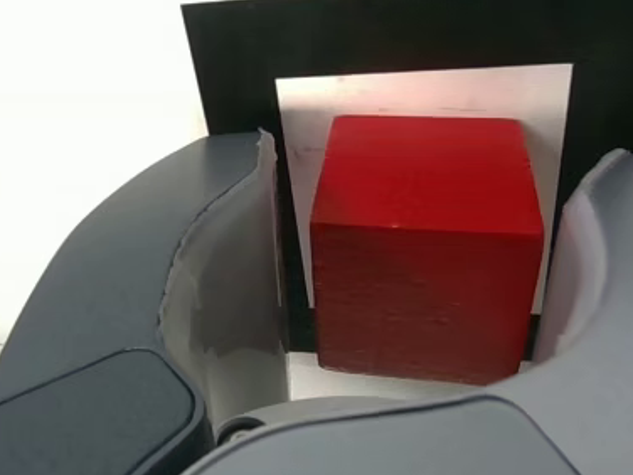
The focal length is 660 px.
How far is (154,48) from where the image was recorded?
0.142 meters

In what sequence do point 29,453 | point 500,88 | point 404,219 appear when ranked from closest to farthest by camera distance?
point 29,453, point 404,219, point 500,88

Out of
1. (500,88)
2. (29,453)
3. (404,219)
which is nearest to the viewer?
(29,453)

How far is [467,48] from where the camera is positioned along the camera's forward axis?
0.439 feet

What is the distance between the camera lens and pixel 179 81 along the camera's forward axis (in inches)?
5.76

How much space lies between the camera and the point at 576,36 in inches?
5.11

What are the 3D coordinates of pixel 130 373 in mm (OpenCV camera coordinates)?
(-21, 15, 72)

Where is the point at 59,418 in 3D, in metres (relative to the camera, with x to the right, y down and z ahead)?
(-0.027, 0.019, 0.068)

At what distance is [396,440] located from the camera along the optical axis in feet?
0.198

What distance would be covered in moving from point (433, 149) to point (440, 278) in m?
0.029

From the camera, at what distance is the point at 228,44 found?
139 mm

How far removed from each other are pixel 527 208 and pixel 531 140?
3.2 centimetres

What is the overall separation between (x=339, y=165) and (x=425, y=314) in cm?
3.3

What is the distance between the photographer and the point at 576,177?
0.490 ft

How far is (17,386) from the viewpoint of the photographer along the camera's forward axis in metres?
0.072

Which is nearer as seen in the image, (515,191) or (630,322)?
(630,322)

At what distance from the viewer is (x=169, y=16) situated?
5.39 inches

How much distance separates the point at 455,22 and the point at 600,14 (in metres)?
0.027

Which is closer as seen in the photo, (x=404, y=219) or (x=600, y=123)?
(x=404, y=219)

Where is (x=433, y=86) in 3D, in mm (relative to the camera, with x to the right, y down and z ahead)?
(25, -32, 140)

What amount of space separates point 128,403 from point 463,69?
0.325ft

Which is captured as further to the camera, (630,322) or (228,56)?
(228,56)
